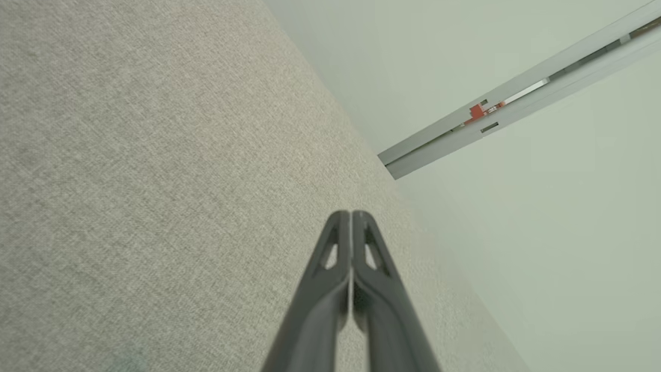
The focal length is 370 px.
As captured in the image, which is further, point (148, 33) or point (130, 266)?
point (148, 33)

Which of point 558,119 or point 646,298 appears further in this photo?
point 646,298

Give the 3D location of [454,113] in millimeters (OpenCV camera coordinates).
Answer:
(246, -145, 726)

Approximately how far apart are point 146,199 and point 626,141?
83.6 cm

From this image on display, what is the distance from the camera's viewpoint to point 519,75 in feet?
2.185

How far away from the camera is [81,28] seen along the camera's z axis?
0.195 m

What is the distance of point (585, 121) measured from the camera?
2.234 feet

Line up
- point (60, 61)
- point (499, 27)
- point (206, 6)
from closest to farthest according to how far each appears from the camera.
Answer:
point (60, 61) → point (206, 6) → point (499, 27)

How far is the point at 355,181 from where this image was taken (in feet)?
1.190

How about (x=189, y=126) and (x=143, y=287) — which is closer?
(x=143, y=287)

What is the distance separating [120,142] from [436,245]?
0.405 meters

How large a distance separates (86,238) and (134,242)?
19mm

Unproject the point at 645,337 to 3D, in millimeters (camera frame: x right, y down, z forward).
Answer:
(846, 407, 913)

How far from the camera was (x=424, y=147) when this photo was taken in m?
0.785

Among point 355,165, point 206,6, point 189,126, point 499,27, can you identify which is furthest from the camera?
point 499,27

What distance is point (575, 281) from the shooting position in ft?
2.861

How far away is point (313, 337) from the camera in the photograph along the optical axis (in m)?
0.064

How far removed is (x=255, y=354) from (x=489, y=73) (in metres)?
0.660

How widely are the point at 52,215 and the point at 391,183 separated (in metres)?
0.356

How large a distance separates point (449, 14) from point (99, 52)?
0.597 metres

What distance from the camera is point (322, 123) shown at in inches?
14.42

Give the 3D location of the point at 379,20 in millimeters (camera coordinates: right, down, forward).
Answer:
(90, -299, 669)

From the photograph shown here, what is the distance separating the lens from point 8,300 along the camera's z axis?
125 mm
